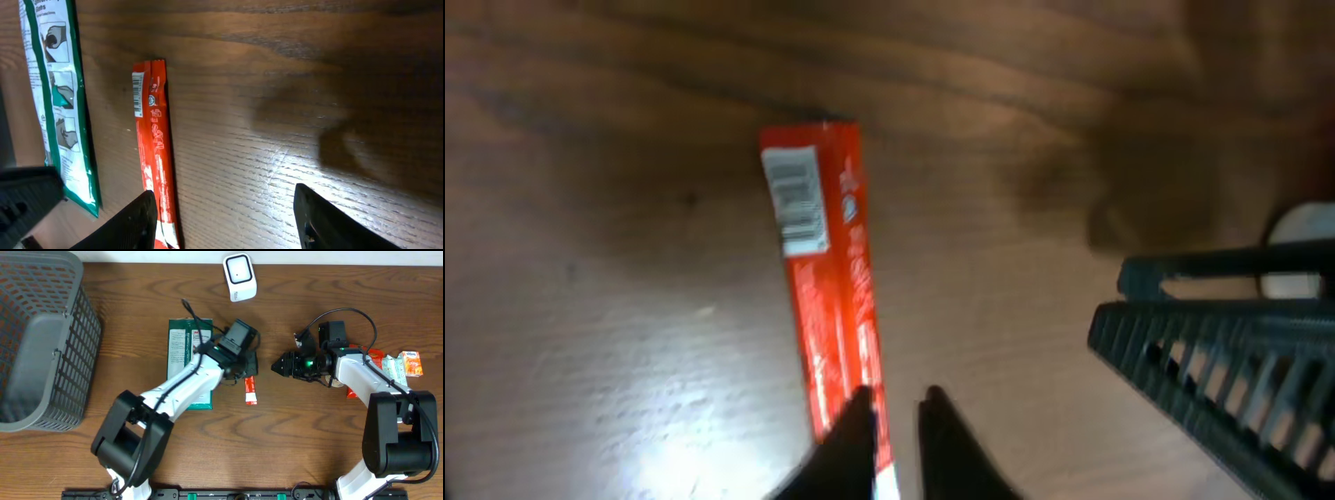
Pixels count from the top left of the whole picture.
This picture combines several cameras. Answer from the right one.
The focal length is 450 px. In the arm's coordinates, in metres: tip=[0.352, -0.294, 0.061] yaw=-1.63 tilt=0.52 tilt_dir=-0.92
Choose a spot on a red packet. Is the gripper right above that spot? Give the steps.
Red packet: pixel (828, 279)
Spot straight below the gripper: (821, 333)
Offset right in the image ≈ 0.002 m
Offset up in the image ≈ 0.018 m
Image right, in the arm's axes = (cos(yaw), sin(yaw)) = (cos(-1.63), sin(-1.63)) = (-0.059, -0.998)
Image up, in the arm's axes = (-sin(yaw), cos(yaw)) = (0.998, -0.059)
Move = offset right × image right + offset up × image up = 0.002 × (-0.059, -0.998) + 0.018 × (0.998, -0.059) = (0.018, -0.003) m
Target = tip + move = (0.352, -0.294) + (0.018, -0.003) = (0.370, -0.297) m
Length of the move = √(0.018² + (-0.003)²) = 0.018 m
Lined up (within 0.02 m)? 0.018 < 0.02, so yes
